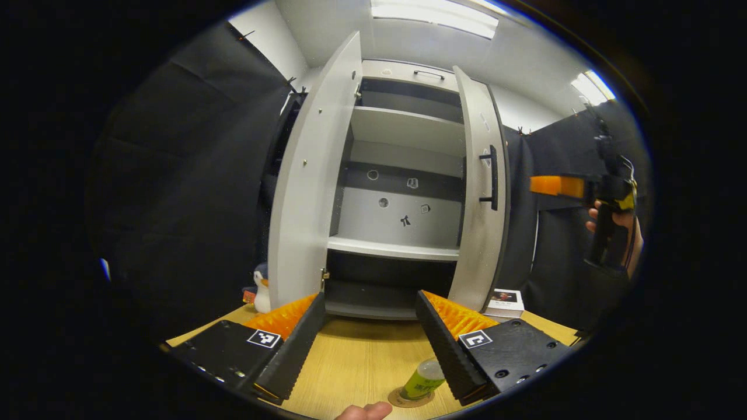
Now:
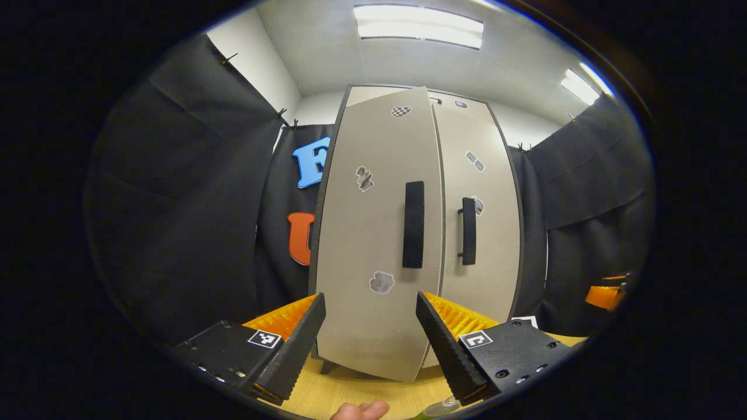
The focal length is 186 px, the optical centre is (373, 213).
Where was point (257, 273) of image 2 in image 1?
[257, 231]
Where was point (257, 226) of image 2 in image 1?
[260, 185]
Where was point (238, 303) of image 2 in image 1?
[238, 259]
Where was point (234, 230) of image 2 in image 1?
[239, 187]
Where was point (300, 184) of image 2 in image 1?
hidden
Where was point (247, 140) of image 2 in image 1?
[256, 105]
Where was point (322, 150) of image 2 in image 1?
hidden
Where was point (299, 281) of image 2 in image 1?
hidden
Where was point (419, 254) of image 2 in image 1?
moved
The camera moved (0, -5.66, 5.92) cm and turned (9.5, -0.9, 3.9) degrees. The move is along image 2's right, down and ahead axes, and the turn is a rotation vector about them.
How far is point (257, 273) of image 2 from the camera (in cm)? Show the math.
Match in image 1: (257, 231)
Lens distortion: too large to triangulate
Depth by eye ≈ 73.8 cm
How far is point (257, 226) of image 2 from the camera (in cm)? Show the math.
Match in image 1: (260, 185)
Lens distortion: too large to triangulate
Depth by eye ≈ 78.4 cm
